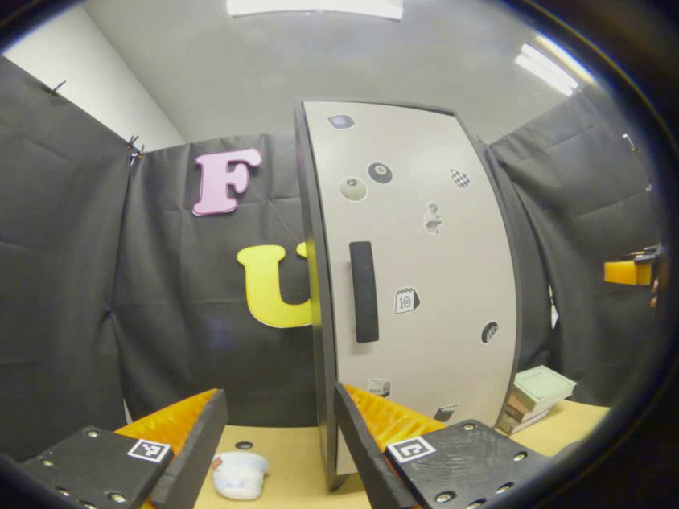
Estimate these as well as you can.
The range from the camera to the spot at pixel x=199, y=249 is 86 cm.
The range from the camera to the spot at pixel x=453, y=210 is 44 cm.
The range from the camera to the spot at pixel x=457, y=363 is 37 cm.
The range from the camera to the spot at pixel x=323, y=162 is 44 cm.
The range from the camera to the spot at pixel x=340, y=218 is 41 cm.
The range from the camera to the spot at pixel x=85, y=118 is 54 cm.
